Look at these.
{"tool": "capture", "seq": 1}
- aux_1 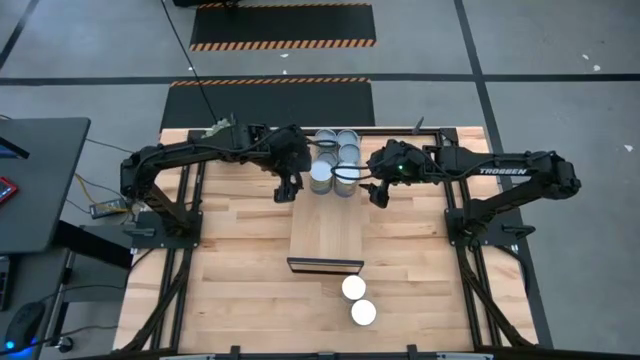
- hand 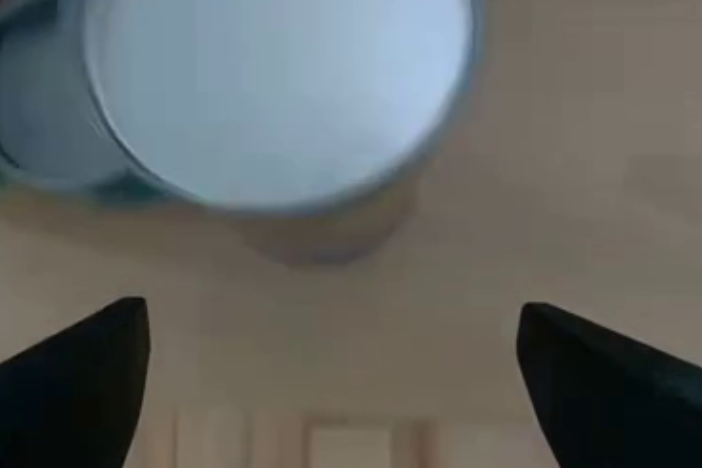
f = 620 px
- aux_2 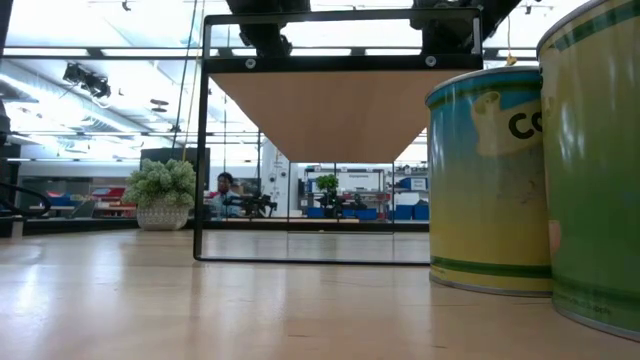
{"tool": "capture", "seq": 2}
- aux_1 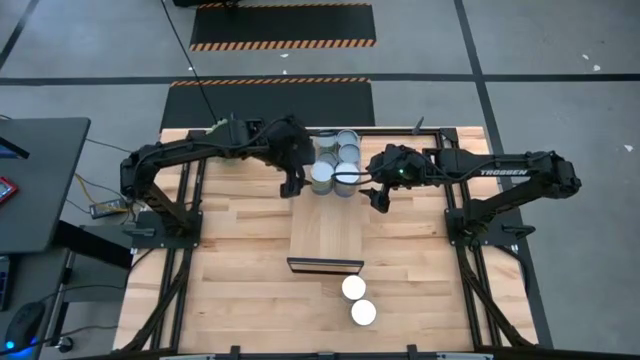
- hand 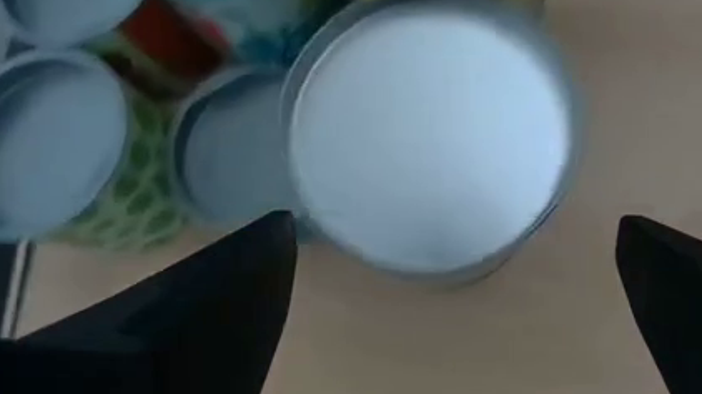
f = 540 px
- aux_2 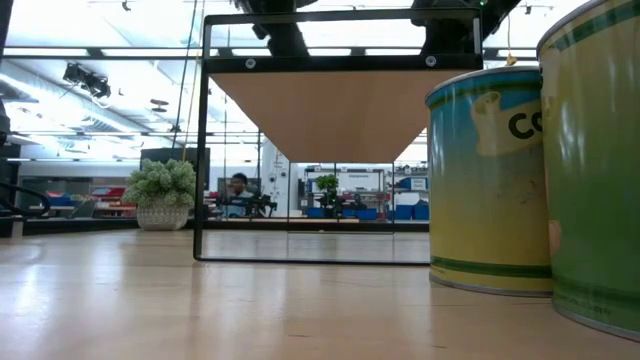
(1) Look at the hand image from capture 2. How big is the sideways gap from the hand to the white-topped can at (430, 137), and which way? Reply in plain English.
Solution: With respect to the gripper tips, the lateral displacement of the white-topped can at (430, 137) is 0.008 m to the left.
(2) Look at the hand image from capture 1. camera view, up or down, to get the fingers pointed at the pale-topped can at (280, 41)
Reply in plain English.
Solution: Aiming the end effector at the pale-topped can at (280, 41) requires, in the camera image, a move up.
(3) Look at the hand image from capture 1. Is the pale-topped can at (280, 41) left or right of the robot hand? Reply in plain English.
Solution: With respect to the fingers, the pale-topped can at (280, 41) is located on the left.
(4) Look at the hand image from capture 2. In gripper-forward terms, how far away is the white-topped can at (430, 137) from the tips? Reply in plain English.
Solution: Counting only the direction the gripper points, the white-topped can at (430, 137) is ahead of the jaw tips by 0.014 m.
